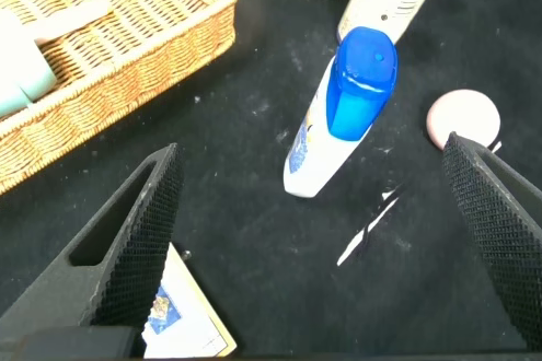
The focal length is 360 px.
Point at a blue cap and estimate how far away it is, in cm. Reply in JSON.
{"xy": [365, 66], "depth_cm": 18.0}
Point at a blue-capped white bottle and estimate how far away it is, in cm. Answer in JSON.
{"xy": [355, 89], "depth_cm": 17.8}
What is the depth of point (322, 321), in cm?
28.5
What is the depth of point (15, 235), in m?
0.27
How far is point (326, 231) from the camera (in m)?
0.31
